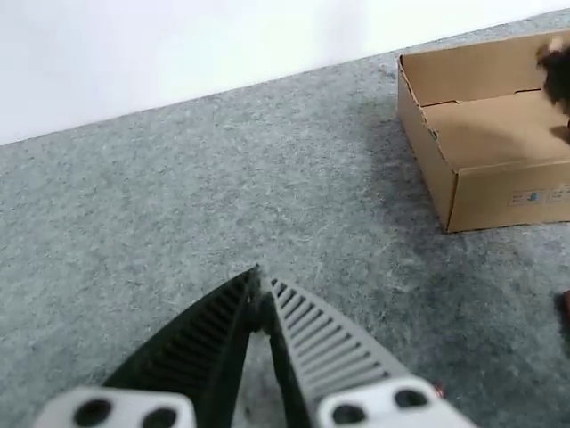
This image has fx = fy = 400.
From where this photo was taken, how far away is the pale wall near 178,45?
From where the picture was taken, the pale wall near 178,45 is about 41.4 centimeters away.
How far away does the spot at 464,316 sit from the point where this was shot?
The distance between the camera and the spot at 464,316 comes out to 21.8 centimeters.
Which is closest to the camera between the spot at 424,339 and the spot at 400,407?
Comparing the spot at 424,339 with the spot at 400,407, the nearer to the camera is the spot at 400,407.
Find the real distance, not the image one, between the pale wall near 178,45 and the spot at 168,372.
Between the pale wall near 178,45 and the spot at 168,372, the distance is 39.7 centimeters.
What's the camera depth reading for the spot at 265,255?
In camera coordinates, the spot at 265,255 has a depth of 27.4 centimeters.
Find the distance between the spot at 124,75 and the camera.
The depth at the spot at 124,75 is 42.8 centimeters.
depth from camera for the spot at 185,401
The distance between the camera and the spot at 185,401 comes out to 7.4 centimeters.
